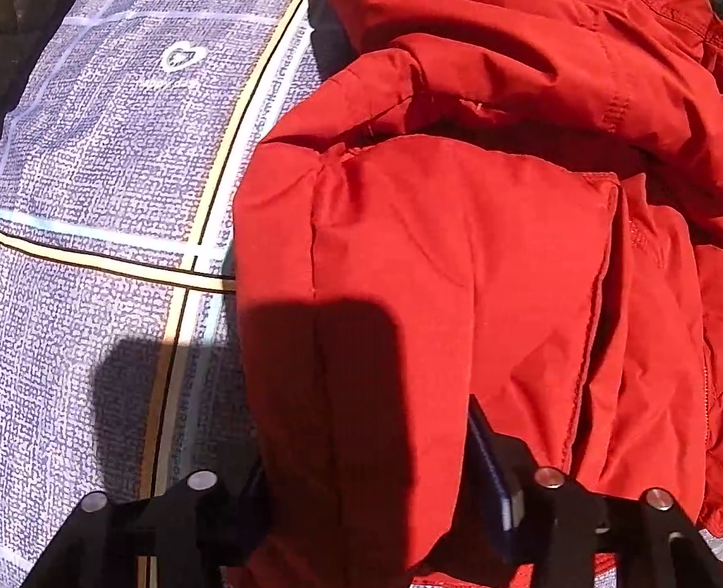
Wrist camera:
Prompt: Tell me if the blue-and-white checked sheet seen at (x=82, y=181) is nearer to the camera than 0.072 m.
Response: no

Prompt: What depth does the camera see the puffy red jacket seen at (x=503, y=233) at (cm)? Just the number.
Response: 10.1

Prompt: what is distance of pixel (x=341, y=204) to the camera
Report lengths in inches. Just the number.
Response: 3.8

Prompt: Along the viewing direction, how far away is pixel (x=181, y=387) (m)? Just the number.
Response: 0.133

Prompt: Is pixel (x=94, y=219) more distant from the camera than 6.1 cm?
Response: yes

